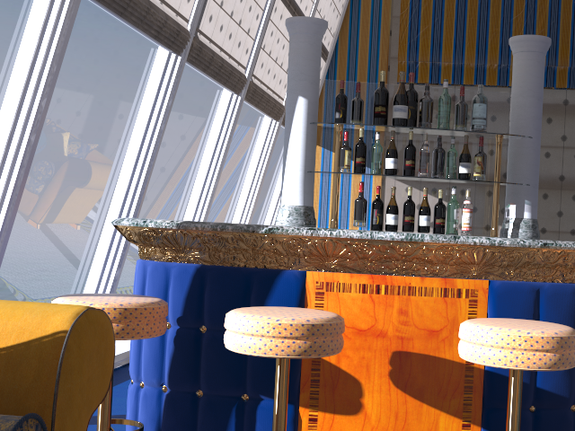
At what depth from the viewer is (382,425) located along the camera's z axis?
298cm

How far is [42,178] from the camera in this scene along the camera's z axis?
24936 mm

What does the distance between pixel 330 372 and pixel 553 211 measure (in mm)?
6910

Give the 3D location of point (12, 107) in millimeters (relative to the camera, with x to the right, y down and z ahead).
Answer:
(-1289, -509, 3914)

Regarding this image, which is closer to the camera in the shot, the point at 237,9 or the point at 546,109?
the point at 237,9

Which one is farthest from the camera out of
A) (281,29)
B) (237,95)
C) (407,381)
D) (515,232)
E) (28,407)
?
(281,29)

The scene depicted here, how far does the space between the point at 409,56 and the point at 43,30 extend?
6.20 meters

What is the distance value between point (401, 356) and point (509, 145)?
1.86m

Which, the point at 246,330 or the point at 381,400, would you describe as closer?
the point at 246,330

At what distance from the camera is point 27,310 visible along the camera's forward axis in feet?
6.42

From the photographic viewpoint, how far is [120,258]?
5.43 m

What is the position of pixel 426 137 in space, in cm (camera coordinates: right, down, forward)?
(74, -41, 420)

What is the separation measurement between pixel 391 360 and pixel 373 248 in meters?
0.44

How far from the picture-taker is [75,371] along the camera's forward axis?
1.89 metres

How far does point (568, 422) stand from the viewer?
119 inches

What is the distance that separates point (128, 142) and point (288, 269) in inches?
961

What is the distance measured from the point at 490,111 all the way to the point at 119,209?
2518 millimetres

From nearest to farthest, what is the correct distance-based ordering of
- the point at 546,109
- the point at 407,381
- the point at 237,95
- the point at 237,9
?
the point at 407,381 → the point at 237,9 → the point at 237,95 → the point at 546,109

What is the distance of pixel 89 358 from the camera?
76.6 inches

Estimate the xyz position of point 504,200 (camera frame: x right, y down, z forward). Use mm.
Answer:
(1204, -83, 4339)

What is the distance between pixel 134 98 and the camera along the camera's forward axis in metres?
26.8

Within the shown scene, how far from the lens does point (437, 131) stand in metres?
4.21

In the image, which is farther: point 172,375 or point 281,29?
point 281,29
